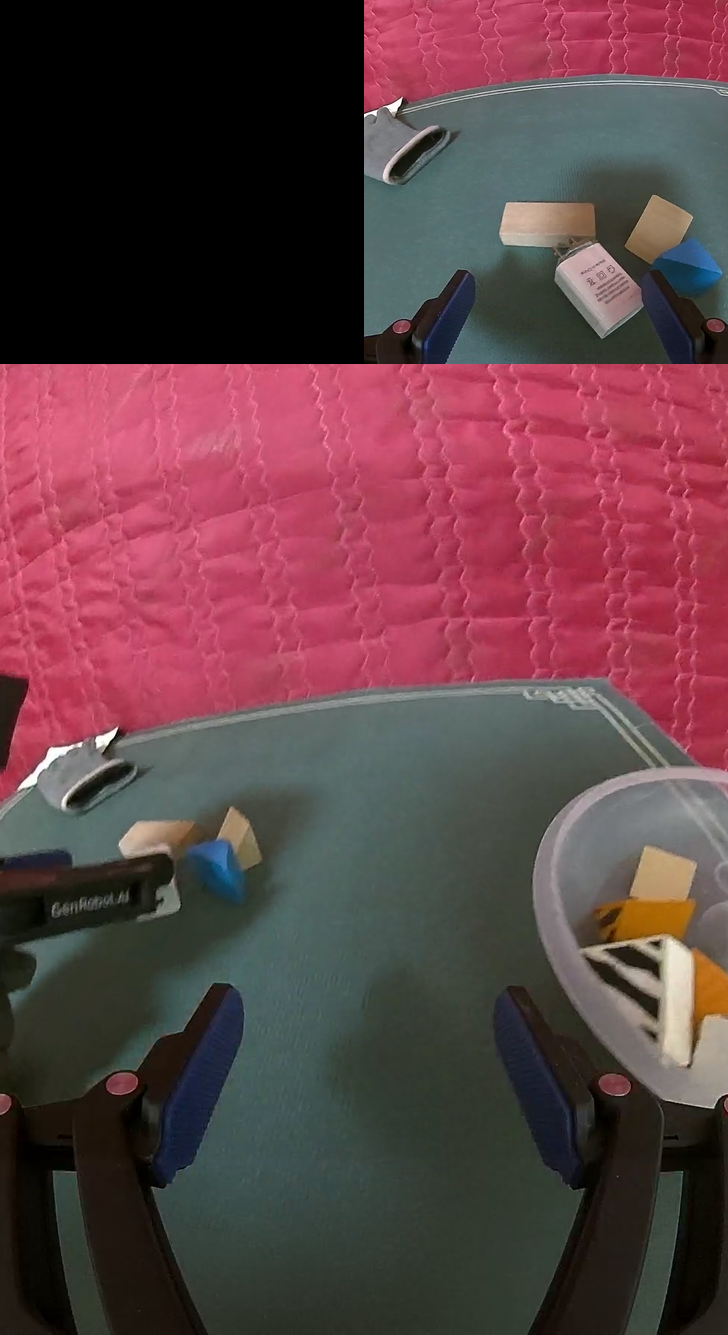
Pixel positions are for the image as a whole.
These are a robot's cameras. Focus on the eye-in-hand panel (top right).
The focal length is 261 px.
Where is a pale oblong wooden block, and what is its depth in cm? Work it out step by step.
Pixel: (548, 224)
Endpoints: (500, 224), (595, 225)
Size in the image = sqrt((595 - 500)^2 + (225 - 224)^2) = 95 px
Real size ≈ 6.0 cm
Distance = focal length * real size / size in the image = 261 * 6.0 / 95 = 16.5 cm
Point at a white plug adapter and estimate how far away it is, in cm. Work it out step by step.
Pixel: (597, 288)
Endpoints: (570, 301), (617, 262)
Size in the image = sqrt((617 - 570)^2 + (301 - 262)^2) = 61 px
Real size ≈ 3.1 cm
Distance = focal length * real size / size in the image = 261 * 3.1 / 61 = 13.3 cm
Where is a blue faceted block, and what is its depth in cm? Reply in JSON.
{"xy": [689, 273], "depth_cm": 12.1}
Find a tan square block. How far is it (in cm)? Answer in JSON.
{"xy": [658, 227], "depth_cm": 14.8}
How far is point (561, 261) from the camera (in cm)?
13.5
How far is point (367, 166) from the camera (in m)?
0.225
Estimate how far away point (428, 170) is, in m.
0.232
